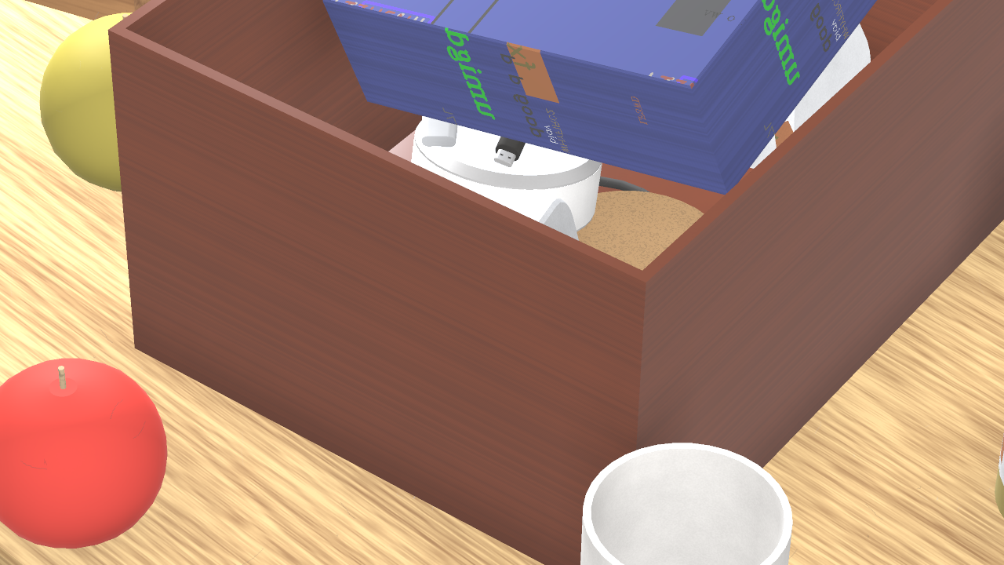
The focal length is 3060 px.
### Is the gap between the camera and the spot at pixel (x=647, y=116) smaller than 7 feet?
yes

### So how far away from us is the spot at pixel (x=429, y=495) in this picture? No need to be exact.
4 feet

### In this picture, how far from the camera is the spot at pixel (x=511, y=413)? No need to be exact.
4 feet

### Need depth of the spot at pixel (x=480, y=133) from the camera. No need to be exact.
4 feet

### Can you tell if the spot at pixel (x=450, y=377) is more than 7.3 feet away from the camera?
no

